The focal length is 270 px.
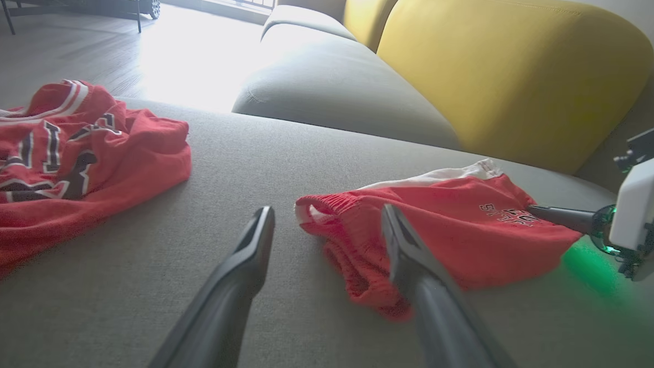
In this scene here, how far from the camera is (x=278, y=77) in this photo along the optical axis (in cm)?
61.6

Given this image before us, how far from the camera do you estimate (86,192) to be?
0.643 feet

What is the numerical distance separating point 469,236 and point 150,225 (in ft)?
0.807

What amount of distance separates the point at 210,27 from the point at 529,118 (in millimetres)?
2591

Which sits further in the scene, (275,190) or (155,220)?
(275,190)

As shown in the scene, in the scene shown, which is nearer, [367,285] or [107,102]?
[367,285]

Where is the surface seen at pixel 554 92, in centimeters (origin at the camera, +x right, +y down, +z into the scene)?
(48.6, -19.6, 55.6)

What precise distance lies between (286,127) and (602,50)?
0.653m

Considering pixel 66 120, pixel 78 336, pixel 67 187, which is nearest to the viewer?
pixel 78 336

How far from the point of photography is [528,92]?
22.34 inches

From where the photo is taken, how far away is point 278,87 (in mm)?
589

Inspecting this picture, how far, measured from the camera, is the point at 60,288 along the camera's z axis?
0.157 meters

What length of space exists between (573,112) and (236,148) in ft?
2.341

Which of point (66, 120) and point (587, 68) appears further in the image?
point (587, 68)

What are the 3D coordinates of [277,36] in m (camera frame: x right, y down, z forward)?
(-0.196, -0.577, 1.020)

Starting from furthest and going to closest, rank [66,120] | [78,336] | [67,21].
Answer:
[67,21]
[66,120]
[78,336]

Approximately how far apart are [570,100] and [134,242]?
2.607ft

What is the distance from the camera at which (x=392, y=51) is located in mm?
1191

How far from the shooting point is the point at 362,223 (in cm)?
17.1

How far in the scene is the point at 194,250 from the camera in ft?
0.645

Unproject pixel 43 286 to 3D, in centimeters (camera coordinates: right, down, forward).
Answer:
(-17.1, 6.2, 15.4)

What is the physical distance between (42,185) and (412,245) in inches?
10.18

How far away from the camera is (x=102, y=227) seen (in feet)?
0.626
